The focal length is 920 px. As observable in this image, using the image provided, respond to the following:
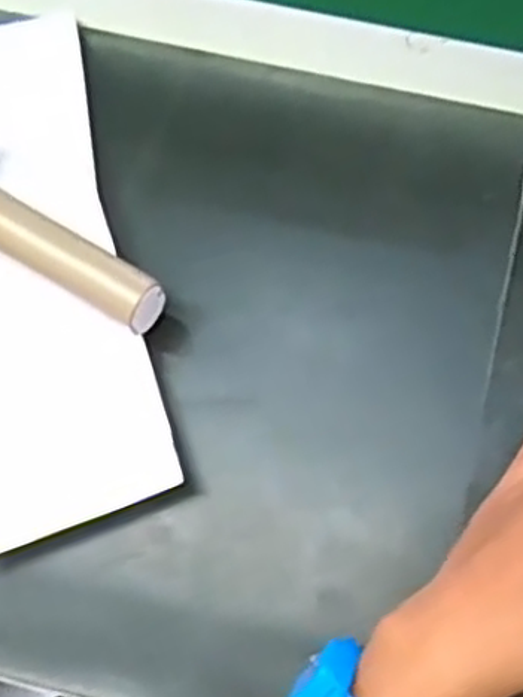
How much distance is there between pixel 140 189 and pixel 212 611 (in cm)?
20.2

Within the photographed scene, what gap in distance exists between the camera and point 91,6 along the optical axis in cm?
48.7

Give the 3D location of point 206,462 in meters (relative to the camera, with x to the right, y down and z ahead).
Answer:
(-0.024, 0.052, 0.425)

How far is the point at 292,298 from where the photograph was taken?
44.2 cm

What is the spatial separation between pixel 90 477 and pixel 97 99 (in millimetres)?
188

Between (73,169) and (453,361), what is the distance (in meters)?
0.203

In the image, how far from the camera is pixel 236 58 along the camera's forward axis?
47.1 cm

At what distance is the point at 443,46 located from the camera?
0.448m

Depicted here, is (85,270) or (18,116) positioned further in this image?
(18,116)

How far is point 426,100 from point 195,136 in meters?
0.114

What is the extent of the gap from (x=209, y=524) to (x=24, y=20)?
10.63 inches

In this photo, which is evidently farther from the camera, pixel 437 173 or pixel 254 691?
pixel 437 173

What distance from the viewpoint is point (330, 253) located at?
0.443m

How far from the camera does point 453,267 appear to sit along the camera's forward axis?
0.426m

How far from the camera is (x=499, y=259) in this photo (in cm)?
42.0

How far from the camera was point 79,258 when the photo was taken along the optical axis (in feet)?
1.315

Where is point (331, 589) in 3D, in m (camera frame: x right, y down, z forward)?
(0.031, 0.106, 0.402)

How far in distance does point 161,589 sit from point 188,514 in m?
0.034

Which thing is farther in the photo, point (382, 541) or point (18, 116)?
point (18, 116)

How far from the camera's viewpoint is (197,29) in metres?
0.476

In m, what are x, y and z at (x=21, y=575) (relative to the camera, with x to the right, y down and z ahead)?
(-0.105, 0.101, 0.422)
